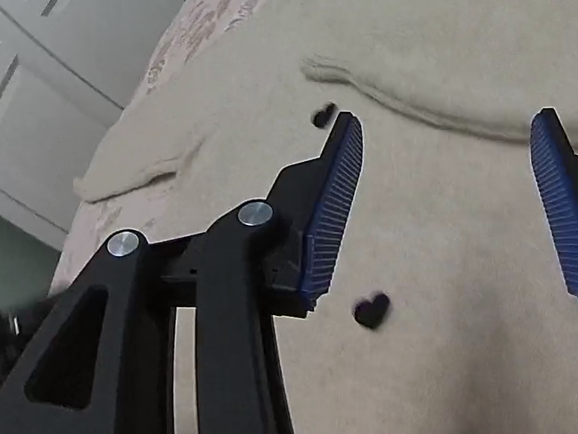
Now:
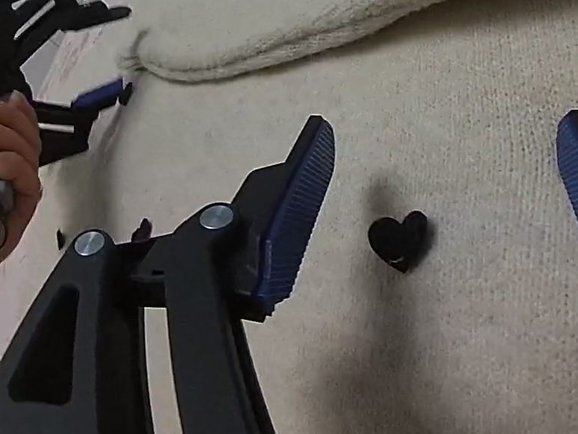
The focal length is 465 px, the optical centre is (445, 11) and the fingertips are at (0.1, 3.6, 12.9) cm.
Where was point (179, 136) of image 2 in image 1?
[422, 186]
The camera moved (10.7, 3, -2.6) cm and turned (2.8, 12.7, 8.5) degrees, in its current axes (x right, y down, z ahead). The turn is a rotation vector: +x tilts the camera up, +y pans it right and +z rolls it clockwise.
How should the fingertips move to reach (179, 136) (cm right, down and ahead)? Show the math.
Same point in image 1: (422, 186)
Lens distortion: too large to triangulate
Depth: about 21.0 cm
Right of the camera: about -14.1 cm
Down from the camera: about 6.6 cm
From the fingertips = (right, down, depth) - fingertips = (-14.1, 6.6, 21.0) - (0.1, 3.6, 12.9) = (-14.2, 3.0, 8.1) cm
Would the fingertips close on that exact spot? no
